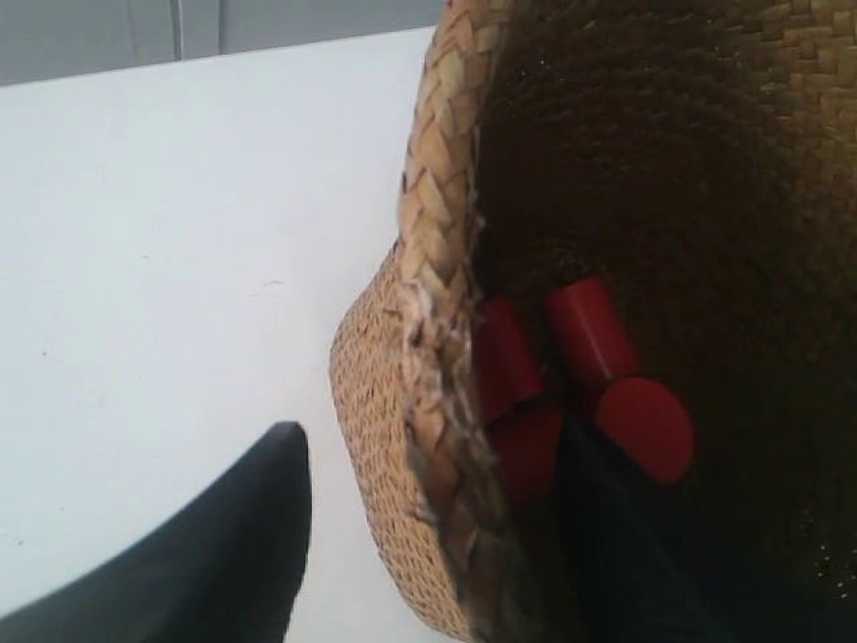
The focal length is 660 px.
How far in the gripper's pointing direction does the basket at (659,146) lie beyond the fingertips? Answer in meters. approx. 0.176m
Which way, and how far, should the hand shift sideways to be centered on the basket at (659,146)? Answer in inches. right by 3.7in
